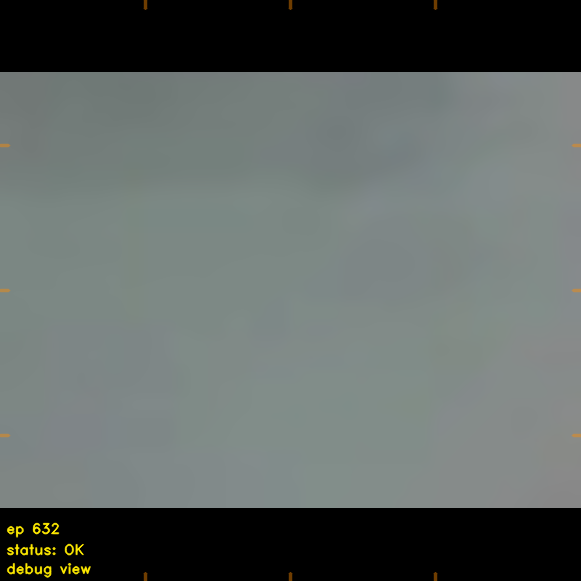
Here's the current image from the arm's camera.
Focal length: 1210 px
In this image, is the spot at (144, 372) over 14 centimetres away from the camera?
Yes
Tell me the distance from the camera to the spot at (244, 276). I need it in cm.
The spot at (244, 276) sits about 28.5 centimetres away.
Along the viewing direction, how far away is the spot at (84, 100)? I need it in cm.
25.0 centimetres or so.
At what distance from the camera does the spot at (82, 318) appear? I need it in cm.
Somewhere near 28.7 centimetres.
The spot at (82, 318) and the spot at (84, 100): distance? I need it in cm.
5.9 centimetres
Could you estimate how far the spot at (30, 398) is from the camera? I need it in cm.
The spot at (30, 398) sits about 30.1 centimetres away.
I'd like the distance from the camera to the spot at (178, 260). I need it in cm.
28.0 centimetres or so.
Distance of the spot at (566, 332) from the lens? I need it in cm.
Depth: 31.3 centimetres.
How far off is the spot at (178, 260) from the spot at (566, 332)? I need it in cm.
Roughly 10.4 centimetres in a straight line.
